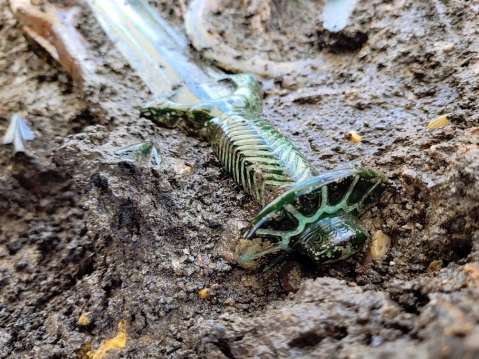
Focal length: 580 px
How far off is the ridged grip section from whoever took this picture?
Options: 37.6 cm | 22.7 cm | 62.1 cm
22.7 cm
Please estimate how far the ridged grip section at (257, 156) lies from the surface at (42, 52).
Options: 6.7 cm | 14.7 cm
14.7 cm
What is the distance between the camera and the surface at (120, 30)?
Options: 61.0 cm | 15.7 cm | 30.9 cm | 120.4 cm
30.9 cm
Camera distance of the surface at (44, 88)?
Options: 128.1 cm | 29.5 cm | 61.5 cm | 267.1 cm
29.5 cm
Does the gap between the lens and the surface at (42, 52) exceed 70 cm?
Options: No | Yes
No
